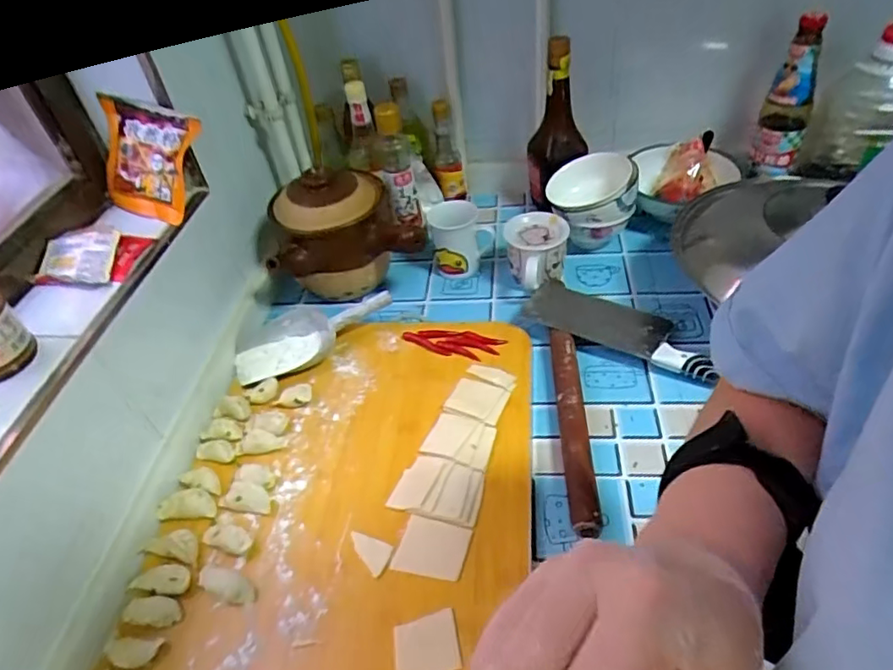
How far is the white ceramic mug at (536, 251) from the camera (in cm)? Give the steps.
Edges: (532, 211), (532, 291)
Physical span ≈ 11.5 cm
Span in pixels = 291 - 211 = 80 px
Focal length ≈ 580 px
Depth = focal length * physical span / span in pixels = 580 * 11.5 / 80 = 83.4 cm
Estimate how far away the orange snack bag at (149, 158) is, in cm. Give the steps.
Edges: (99, 92), (179, 224)
Physical span ≈ 18.2 cm
Span in pixels = sqrt((179 - 99)^2 + (224 - 92)^2) = 154 px
Depth = focal length * physical span / span in pixels = 580 * 18.2 / 154 = 68.5 cm
